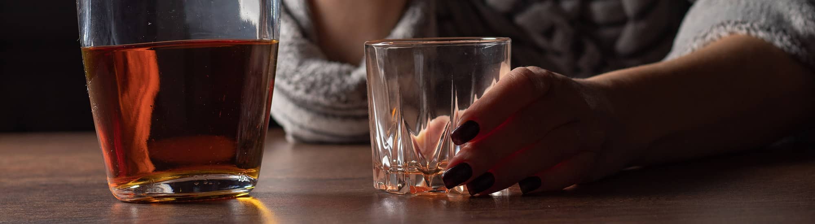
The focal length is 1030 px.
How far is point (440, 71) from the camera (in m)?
0.563
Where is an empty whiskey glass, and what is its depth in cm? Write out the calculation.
Position in the image: (424, 104)
Endpoints: (379, 190), (459, 37)
Size in pixels = √((459 − 379)² + (190 − 37)²) = 173 px
Physical size ≈ 9.6 cm
Depth = focal length × physical size / size in pixels = 1030 × 9.6 / 173 = 57.2 cm
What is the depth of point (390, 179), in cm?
59.4
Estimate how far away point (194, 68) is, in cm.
55.4
